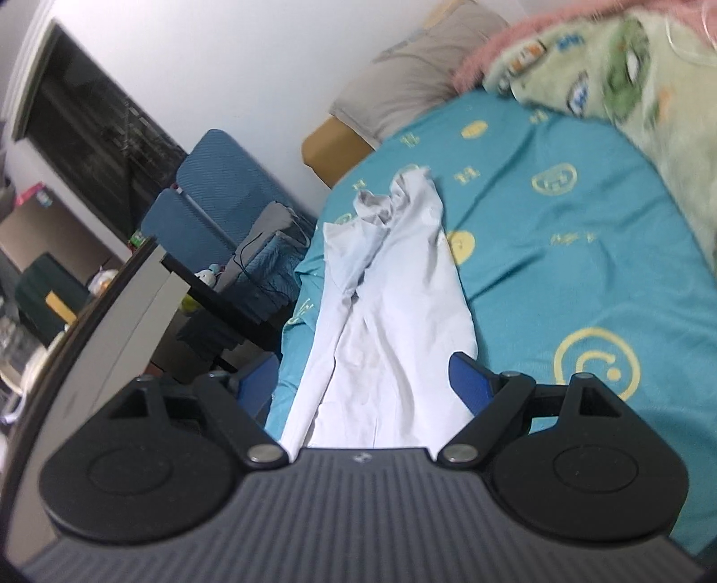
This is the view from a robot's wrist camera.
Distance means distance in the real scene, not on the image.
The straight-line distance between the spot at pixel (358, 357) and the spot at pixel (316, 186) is 114.1 cm.
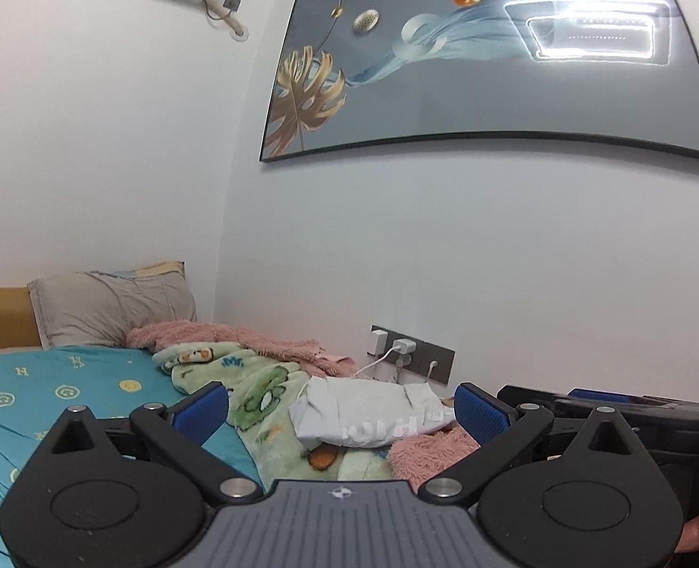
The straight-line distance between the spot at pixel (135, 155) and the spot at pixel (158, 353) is 89.2 cm.
